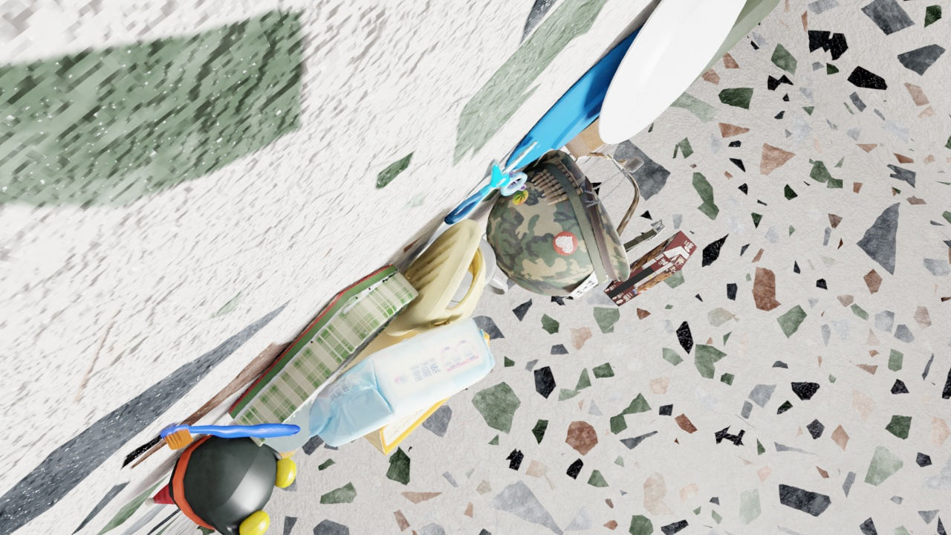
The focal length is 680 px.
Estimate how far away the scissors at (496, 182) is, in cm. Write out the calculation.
Edge pixels: (443, 222), (536, 141)
Real size across the view ≈ 12.8 cm
Size in pixels = √((536 − 443)² + (222 − 141)²) = 123 px
Depth = focal length × real size / size in pixels = 680 × 12.8 / 123 = 70.8 cm
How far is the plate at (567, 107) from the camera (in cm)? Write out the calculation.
Edge pixels: (638, 31), (507, 163)
Real size across the view ≈ 20.2 cm
Size in pixels = √((638 − 507)² + (163 − 31)²) = 186 px
Depth = focal length × real size / size in pixels = 680 × 20.2 / 186 = 73.8 cm
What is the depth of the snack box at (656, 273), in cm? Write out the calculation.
Edge pixels: (610, 298), (692, 241)
Real size across the view ≈ 13.7 cm
Size in pixels = √((692 − 610)² + (298 − 241)²) = 100 px
Depth = focal length × real size / size in pixels = 680 × 13.7 / 100 = 93.2 cm
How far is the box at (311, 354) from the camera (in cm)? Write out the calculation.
Edge pixels: (238, 424), (395, 267)
Real size across the view ≈ 22.2 cm
Size in pixels = √((395 − 238)² + (424 − 267)²) = 222 px
Depth = focal length × real size / size in pixels = 680 × 22.2 / 222 = 68.0 cm
